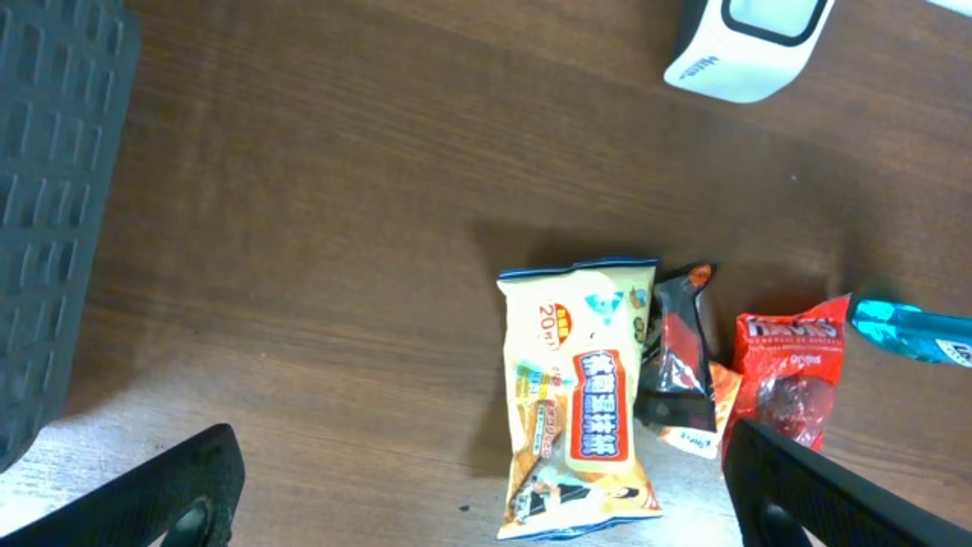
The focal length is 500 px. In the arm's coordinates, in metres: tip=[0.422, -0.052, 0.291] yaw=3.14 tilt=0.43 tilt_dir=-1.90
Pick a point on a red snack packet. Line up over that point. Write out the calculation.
Red snack packet: at (787, 344)
Where the gripper would land: (430, 298)
Offset right in the image ≈ 0.289 m
Offset up in the image ≈ -0.036 m
Image right, in the arm's axes = (cos(yaw), sin(yaw)) = (cos(3.14), sin(3.14)) = (-1.000, 0.002)
Image up, in the arm's axes = (-sin(yaw), cos(yaw)) = (-0.002, -1.000)
Move = offset right × image right + offset up × image up = 0.289 × (-1.000, 0.002) + (-0.036) × (-0.002, -1.000) = (-0.289, 0.037) m
Goal = tip + move = (0.422, -0.052) + (-0.289, 0.037) = (0.133, -0.015) m
Length of the move = √((-0.289)² + 0.037²) = 0.291 m
Already lined up (within 0.02 m)? 0.291 ≥ 0.02, so no
